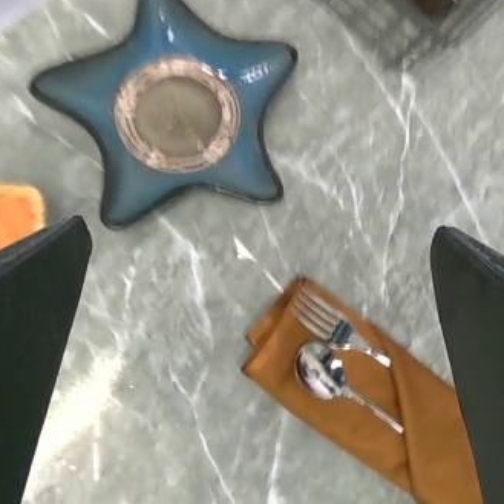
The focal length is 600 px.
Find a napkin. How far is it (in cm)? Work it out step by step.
Position in the image: (428, 460)
Opposite edges: (351, 453), (418, 361)
Size in the image = sqrt((418 - 351)**2 + (453 - 361)**2) = 114 px
Real size ~ 8.7 cm
Distance = focal length * real size / size in the image = 600 * 8.7 / 114 = 45.8 cm
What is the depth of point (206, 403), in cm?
45.6
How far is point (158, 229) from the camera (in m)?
0.492
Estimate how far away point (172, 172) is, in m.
0.499
